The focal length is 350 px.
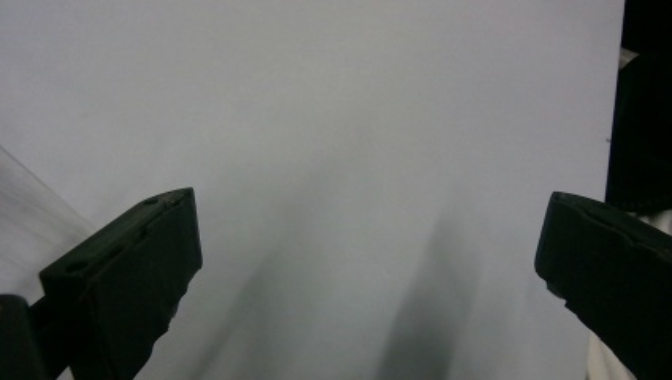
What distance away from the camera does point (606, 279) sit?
0.071 m

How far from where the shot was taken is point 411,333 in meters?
0.119

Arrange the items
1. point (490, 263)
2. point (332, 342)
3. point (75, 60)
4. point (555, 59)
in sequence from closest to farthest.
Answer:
point (332, 342)
point (490, 263)
point (75, 60)
point (555, 59)

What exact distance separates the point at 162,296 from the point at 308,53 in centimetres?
14.6

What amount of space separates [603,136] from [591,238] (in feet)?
0.478

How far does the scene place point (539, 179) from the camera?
161mm

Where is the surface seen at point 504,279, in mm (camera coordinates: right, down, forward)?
(66, 35, 134)

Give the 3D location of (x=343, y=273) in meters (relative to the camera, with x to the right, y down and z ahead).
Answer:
(0.003, 0.030, 0.126)

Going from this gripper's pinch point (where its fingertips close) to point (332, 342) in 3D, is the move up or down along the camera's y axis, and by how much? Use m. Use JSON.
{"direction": "down", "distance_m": 0.043}

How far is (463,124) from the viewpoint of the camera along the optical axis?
6.77 inches

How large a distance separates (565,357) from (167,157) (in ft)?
0.554

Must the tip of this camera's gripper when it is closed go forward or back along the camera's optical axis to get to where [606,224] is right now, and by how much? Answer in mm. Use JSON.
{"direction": "back", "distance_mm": 42}

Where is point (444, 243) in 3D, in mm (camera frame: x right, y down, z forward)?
(43, 21, 138)

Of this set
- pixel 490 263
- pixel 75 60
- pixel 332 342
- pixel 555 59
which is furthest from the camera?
pixel 555 59

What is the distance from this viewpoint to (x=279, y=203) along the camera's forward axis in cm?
13.6

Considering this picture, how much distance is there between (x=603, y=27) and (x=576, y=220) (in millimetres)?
240

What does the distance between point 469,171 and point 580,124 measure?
0.267 feet

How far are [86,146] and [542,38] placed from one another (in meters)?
0.260

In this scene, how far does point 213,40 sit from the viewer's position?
0.178 metres

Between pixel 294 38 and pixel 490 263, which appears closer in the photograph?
pixel 490 263

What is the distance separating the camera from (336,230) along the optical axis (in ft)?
0.439

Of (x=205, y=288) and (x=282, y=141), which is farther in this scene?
(x=282, y=141)

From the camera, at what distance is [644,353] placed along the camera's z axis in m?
0.065

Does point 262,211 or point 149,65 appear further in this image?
point 149,65

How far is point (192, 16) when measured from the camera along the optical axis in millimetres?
185

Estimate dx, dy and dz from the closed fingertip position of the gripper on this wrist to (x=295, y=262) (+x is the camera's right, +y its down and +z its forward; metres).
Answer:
(-0.024, 0.019, 0.012)

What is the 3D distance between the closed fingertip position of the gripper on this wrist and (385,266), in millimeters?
28
